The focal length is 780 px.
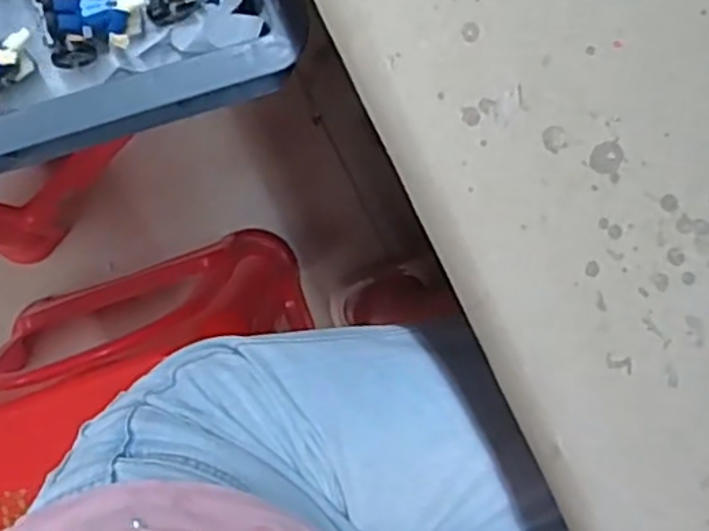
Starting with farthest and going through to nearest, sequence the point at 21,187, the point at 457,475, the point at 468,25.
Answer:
the point at 21,187 > the point at 457,475 > the point at 468,25

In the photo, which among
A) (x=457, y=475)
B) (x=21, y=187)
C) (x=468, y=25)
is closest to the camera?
(x=468, y=25)

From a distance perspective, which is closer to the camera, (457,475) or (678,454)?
(678,454)

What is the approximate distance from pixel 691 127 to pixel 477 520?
0.27 metres

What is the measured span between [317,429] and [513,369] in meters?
0.16

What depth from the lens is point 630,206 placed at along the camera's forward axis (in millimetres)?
348

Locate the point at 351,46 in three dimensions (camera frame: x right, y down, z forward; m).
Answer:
(-0.002, -0.093, 0.337)

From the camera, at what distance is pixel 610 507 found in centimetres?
36.1

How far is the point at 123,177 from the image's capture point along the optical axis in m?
1.02

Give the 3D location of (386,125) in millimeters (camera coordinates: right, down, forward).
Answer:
(13, -60, 343)

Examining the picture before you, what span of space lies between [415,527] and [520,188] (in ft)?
0.81

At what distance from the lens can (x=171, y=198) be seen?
1.02 m

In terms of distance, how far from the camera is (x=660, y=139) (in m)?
0.35

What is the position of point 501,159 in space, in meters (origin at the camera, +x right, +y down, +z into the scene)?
(0.062, -0.044, 0.340)

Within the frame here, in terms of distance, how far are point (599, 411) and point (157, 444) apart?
0.812 ft

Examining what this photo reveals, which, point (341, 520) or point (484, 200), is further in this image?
point (341, 520)

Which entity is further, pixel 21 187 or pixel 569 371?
pixel 21 187

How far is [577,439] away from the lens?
35.4 cm

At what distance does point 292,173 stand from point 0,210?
0.37m

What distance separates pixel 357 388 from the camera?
47.8cm

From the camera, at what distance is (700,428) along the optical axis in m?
0.36

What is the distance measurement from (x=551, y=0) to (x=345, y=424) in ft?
0.86

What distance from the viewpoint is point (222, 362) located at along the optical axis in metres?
0.50
